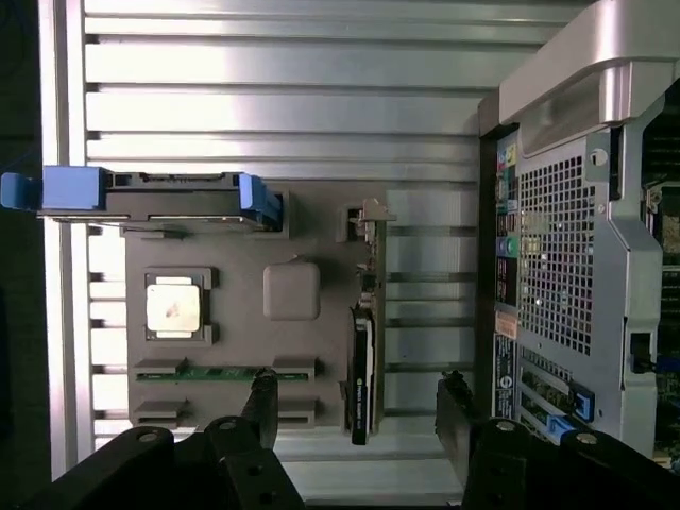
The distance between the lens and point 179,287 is 0.335 metres.
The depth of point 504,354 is 0.350 metres.
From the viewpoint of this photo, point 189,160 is 0.354 metres away.
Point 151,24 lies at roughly 0.349 metres from the camera.
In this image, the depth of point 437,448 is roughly 0.369 metres.
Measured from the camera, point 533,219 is 0.285 metres away.
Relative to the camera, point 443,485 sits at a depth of 0.370 metres.
